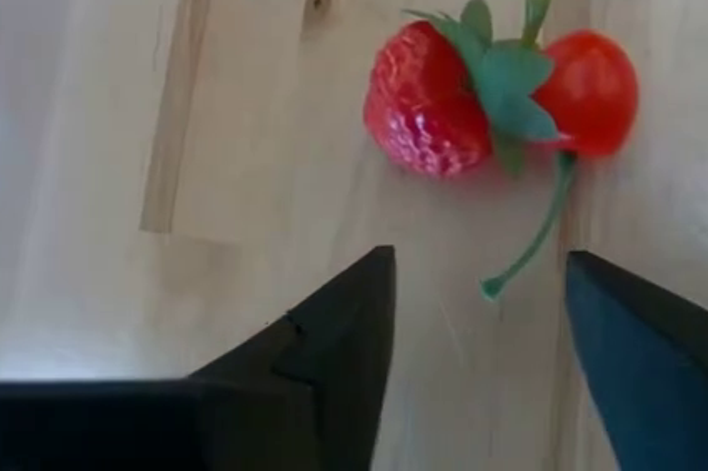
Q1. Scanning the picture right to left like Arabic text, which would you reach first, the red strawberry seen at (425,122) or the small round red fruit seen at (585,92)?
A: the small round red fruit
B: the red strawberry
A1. A

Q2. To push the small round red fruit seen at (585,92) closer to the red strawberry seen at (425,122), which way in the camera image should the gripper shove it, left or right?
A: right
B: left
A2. B

